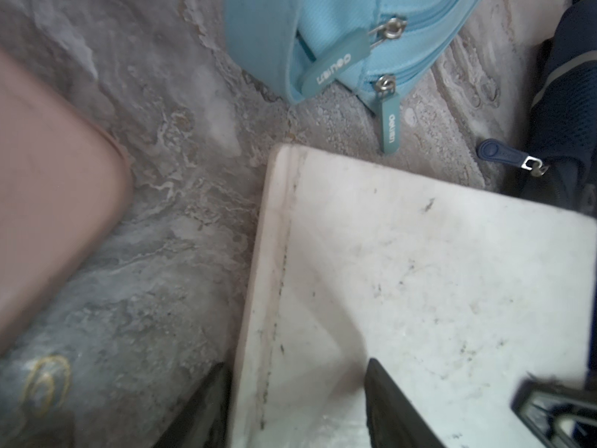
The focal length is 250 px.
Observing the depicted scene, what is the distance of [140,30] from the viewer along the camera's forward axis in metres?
0.089

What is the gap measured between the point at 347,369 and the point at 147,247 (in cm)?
8.2

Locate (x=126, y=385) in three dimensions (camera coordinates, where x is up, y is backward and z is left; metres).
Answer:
(-0.050, -0.082, 0.057)

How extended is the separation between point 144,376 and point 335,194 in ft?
0.295

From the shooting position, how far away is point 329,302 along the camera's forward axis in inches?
3.57

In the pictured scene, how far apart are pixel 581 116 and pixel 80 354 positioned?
0.286 meters

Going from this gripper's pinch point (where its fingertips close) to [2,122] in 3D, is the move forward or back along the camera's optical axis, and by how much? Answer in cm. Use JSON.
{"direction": "back", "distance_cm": 4.2}

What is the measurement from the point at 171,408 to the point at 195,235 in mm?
58

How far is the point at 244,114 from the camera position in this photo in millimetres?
105

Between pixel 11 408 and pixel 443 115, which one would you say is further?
pixel 443 115

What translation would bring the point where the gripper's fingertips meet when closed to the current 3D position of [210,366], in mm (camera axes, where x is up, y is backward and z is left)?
(2, -2, 32)

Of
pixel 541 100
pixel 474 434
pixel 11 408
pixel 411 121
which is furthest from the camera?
pixel 541 100

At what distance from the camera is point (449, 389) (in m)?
0.102

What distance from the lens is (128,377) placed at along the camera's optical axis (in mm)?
82

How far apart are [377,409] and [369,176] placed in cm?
7.5

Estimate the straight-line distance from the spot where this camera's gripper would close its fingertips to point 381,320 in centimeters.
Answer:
3.8

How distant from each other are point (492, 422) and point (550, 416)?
0.077 feet

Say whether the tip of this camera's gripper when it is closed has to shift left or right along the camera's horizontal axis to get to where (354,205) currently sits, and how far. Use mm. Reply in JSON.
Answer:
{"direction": "right", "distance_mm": 23}

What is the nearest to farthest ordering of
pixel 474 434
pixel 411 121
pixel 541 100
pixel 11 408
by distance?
pixel 11 408, pixel 474 434, pixel 411 121, pixel 541 100

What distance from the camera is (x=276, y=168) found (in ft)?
0.298

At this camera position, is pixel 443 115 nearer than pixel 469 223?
No

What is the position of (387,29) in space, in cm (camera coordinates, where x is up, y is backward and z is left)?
(6.5, -9.2, -3.2)

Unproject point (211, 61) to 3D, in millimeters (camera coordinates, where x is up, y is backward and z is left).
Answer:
(59, -99, 34)

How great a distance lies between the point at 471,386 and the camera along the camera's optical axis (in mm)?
105

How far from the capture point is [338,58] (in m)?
0.096

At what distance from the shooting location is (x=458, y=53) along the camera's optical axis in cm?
17.8

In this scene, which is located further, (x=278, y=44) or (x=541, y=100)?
(x=541, y=100)
